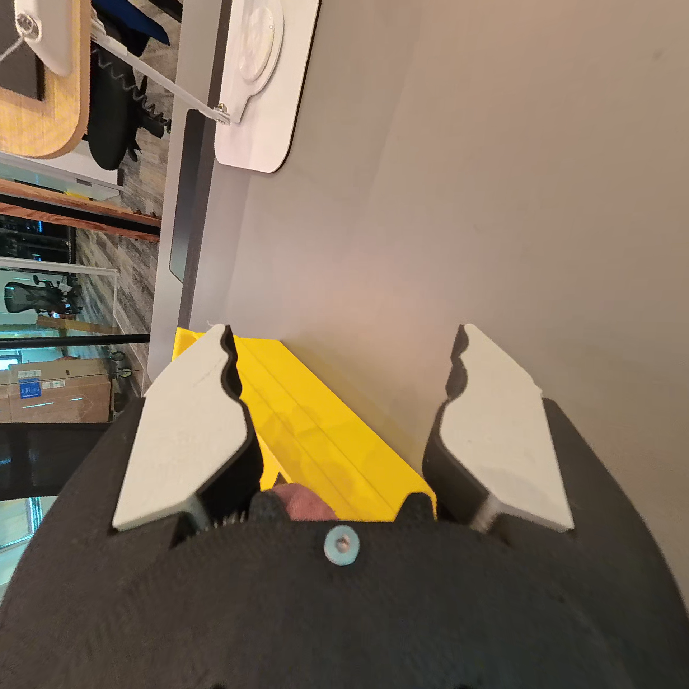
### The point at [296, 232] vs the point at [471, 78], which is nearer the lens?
The point at [471, 78].

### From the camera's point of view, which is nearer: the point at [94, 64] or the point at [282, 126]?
The point at [282, 126].

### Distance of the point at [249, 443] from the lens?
Approximately 0.071 m.

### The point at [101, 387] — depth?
Approximately 3.112 m.

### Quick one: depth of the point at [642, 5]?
Approximately 0.131 m.

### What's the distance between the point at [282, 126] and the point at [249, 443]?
Approximately 0.336 m.

